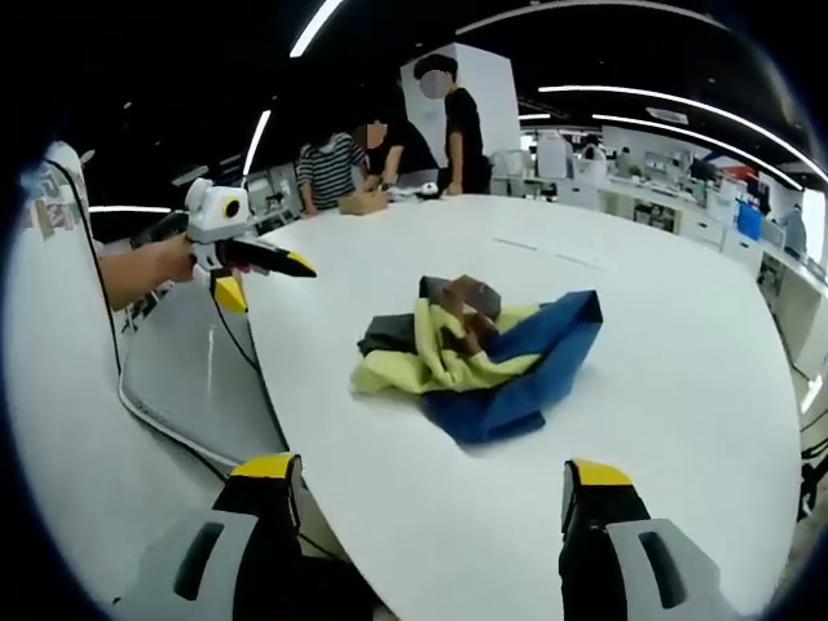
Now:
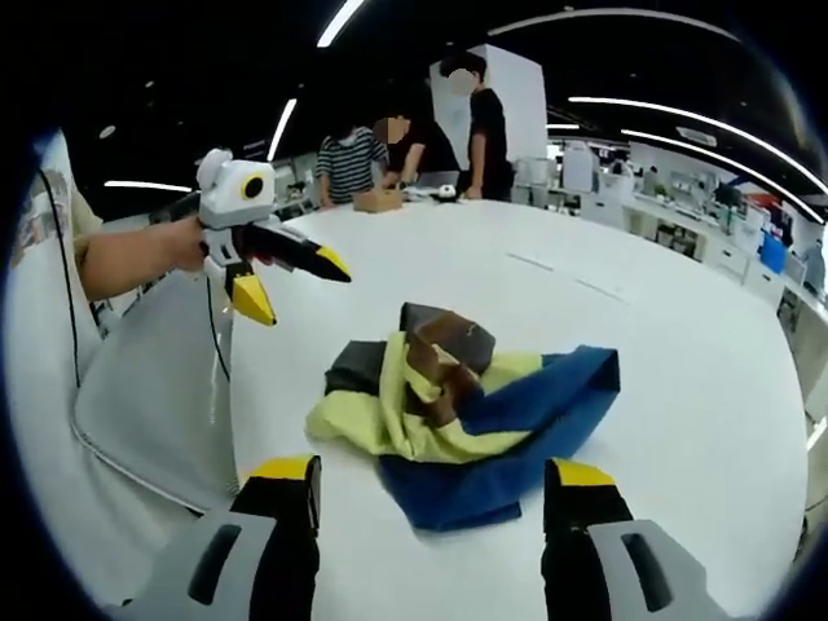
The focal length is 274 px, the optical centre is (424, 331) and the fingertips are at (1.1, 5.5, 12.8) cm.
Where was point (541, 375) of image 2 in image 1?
[540, 314]
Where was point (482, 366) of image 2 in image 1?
[495, 313]
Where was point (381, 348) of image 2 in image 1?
[404, 317]
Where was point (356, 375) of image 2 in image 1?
[389, 338]
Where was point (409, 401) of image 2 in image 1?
[445, 340]
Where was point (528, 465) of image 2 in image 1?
[542, 380]
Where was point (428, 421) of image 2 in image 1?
[461, 355]
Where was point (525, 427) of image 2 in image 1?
[536, 351]
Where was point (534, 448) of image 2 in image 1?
[544, 368]
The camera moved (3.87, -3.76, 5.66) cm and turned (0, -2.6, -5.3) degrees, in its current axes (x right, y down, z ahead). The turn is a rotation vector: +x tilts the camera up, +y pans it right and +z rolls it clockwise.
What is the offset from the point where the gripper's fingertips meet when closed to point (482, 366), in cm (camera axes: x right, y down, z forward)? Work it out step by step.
Same point in image 1: (495, 313)
Lens distortion: small
With the camera's turn undone = (495, 313) rotated by (0, 2.6, 5.3) degrees = (510, 320)
Disparity in y = 320 - 366 = -46 px
Pixels from centre = 320 - 331 = -11 px
Depth = (focal length · move down - pixels from centre · move ahead) / disparity = (274 · (-3.76) - (-11) · 5.66) / (-46) = (-1030.24 - (-62.26)) / (-46) = -967.98 / (-46) = 21.0 cm
Right of the camera = (x - centre x) · depth / focal length = (482 - 424) · 21.0 / 274 = 4.4 cm
Down from the camera = (y - centre y) · depth / focal length = (366 - 331) · 21.0 / 274 = 2.7 cm
Offset = (right, down, depth) - fingertips = (4.4, 2.7, 21.0) - (1.1, 5.5, 12.8) = (3.3, -2.8, 8.2) cm
Between the fingers? no
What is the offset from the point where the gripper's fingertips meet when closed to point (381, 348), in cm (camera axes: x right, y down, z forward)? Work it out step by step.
Same point in image 1: (404, 317)
Lens distortion: small
With the camera's turn undone = (404, 317) rotated by (0, 2.6, 5.3) degrees = (418, 316)
Disparity in x = 418 - 381 = 37 px
Pixels from centre = 418 - 424 = -6 px
Depth = (focal length · move right - pixels from centre · move ahead) / disparity = (274 · 3.87 - (-6) · 5.66) / 37 = (1060.38 - (-33.96)) / 37 = 1094.34 / 37 = 29.6 cm
Right of the camera ≈ -4.8 cm
Down from the camera ≈ 1.9 cm
Offset = (right, down, depth) - fingertips = (-4.8, 1.9, 29.6) - (1.1, 5.5, 12.8) = (-5.9, -3.6, 16.8) cm
Between the fingers? no
